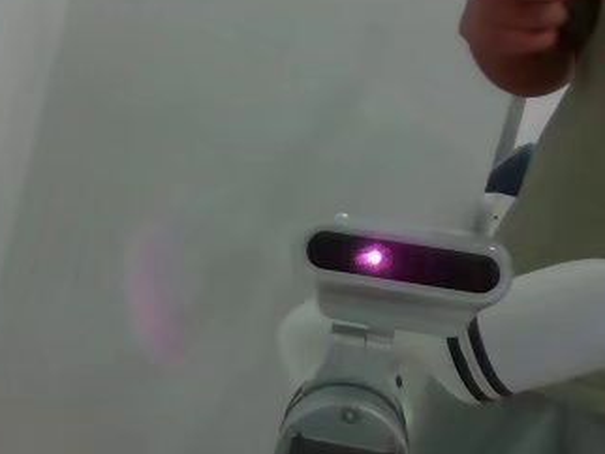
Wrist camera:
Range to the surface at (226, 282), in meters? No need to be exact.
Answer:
Looks like 1.68 m.
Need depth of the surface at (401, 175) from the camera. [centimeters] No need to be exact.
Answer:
About 171 cm.
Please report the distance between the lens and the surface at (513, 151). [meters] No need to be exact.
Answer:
It's about 1.86 m away.
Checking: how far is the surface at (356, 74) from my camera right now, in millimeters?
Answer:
Somewhere near 1685 mm.
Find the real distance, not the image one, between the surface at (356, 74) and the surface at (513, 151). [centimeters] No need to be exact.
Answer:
Estimated: 33 cm.
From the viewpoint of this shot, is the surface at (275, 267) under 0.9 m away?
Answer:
no
